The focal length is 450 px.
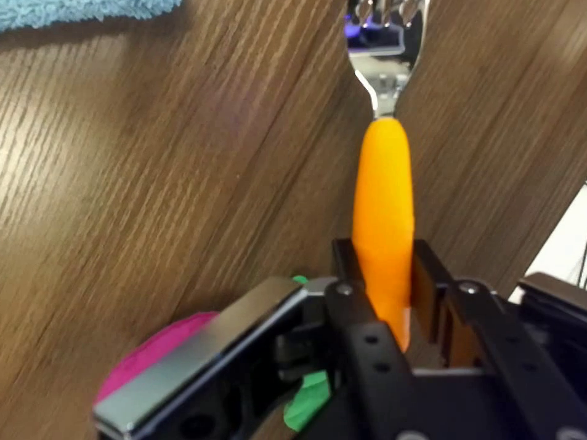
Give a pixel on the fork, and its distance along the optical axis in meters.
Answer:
(384, 170), 0.162 meters

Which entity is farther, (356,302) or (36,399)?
(36,399)

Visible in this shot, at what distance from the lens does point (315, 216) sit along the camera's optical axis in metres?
0.231

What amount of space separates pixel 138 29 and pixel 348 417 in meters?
0.177

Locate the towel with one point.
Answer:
(44,14)

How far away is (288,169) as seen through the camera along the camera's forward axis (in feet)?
0.726

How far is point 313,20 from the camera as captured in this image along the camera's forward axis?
20.3 centimetres

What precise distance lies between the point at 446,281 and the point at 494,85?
13.8cm

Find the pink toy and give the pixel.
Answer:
[157, 347]

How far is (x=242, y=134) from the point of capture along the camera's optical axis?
21.3cm

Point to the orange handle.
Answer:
(385,202)

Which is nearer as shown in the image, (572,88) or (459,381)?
(459,381)

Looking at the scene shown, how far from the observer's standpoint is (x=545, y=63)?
227mm

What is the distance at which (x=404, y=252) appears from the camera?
16.0 centimetres

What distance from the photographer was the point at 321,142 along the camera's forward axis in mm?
220

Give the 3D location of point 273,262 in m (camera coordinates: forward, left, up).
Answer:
(0.235, 0.010, -0.022)

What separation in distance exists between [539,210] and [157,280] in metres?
0.211

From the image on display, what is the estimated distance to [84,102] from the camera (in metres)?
0.198

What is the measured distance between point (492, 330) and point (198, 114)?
156 mm

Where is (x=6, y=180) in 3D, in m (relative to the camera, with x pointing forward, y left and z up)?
(0.201, 0.124, 0.017)

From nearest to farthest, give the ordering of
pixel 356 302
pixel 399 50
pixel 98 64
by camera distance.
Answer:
pixel 356 302 < pixel 399 50 < pixel 98 64
